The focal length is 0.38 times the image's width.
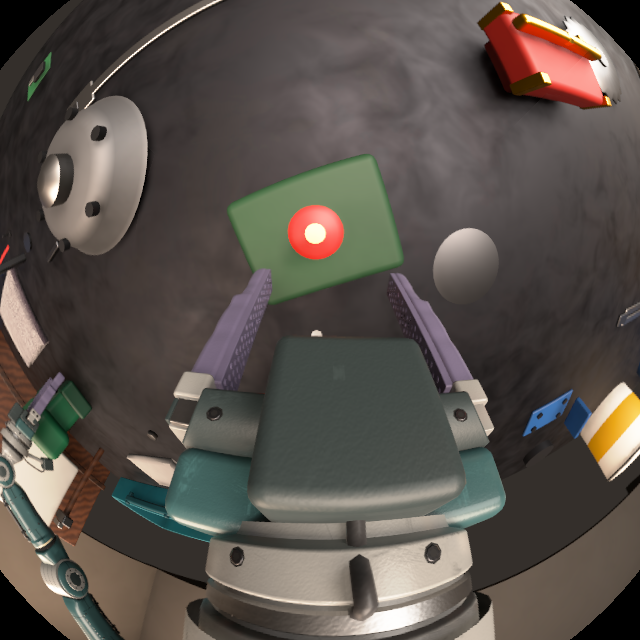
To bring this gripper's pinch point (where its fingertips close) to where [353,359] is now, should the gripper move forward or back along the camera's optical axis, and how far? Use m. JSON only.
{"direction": "back", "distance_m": 0.121}

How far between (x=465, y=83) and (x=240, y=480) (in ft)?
1.059

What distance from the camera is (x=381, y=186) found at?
0.541 feet

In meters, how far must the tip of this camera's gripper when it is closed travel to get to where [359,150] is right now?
0.125

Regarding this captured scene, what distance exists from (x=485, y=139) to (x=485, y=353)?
25.7 cm

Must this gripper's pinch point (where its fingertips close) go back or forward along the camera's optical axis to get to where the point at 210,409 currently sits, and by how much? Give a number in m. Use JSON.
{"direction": "back", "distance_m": 0.108}

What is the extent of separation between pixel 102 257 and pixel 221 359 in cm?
30.1

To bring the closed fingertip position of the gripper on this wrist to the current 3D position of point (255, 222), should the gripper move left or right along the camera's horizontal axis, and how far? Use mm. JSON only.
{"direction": "left", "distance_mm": 59}

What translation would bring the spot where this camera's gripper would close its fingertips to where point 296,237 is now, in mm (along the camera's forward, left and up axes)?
(16, 25, 37)

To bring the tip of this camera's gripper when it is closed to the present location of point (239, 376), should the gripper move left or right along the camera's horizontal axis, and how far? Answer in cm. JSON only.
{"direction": "left", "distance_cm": 4.1}

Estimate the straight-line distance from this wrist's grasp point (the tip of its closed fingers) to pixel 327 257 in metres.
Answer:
0.036

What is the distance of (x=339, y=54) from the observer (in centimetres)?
12.8

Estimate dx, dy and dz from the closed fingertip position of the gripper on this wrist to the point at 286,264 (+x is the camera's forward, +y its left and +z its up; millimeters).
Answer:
(31, 35, 19)

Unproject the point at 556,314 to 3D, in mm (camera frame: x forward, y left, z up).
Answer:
(238, -345, 8)

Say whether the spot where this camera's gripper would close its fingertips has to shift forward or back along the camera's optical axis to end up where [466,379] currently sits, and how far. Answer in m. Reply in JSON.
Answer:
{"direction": "back", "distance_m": 0.085}

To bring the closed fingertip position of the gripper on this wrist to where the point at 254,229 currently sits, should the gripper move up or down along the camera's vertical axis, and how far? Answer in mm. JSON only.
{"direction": "up", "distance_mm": 46}

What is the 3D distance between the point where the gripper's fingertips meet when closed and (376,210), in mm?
69

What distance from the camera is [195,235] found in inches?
8.54

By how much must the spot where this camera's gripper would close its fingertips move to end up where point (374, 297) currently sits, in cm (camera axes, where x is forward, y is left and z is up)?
(7.6, -4.8, -0.4)

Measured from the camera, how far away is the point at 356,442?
0.103 ft
